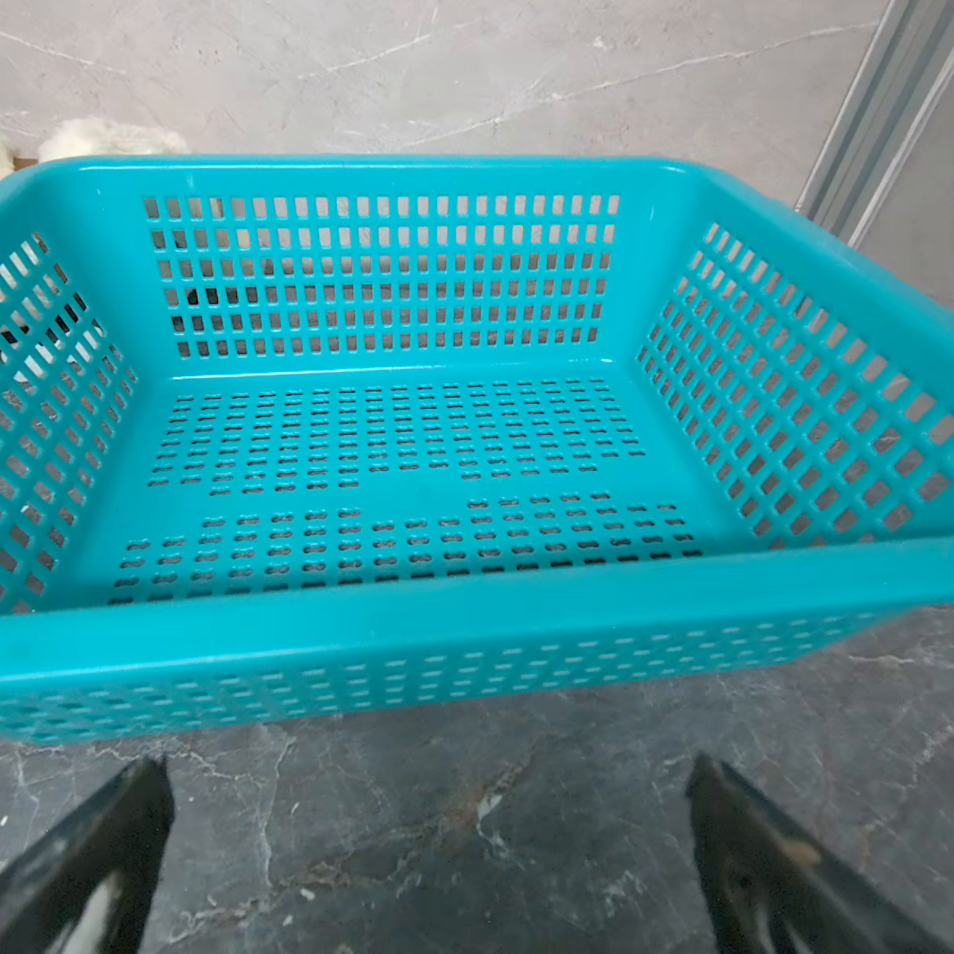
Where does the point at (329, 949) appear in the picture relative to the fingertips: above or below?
Below.
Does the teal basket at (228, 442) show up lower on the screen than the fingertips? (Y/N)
N.
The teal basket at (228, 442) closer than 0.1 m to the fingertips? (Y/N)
N.
